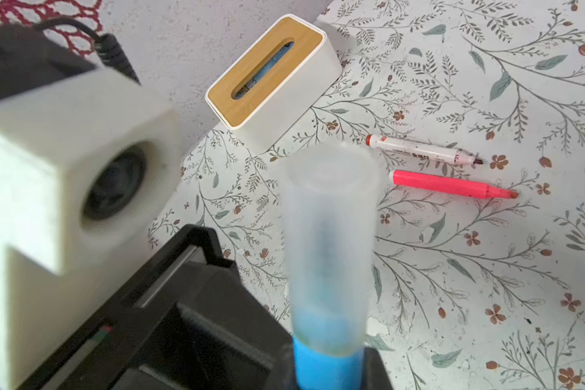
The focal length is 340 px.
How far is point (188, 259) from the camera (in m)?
0.137
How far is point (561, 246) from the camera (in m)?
0.281
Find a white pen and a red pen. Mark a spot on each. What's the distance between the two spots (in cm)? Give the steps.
White pen: pixel (449, 155), depth ≈ 34.5 cm
Red pen: pixel (405, 179), depth ≈ 35.8 cm
Difference across the image ≈ 4.8 cm
Depth difference = 35.8 - 34.5 = 1.3 cm
Straight-line distance = √(difference across the image² + depth difference²) = √(4.8² + 1.3²) = 5.0 cm
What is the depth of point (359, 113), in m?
0.445
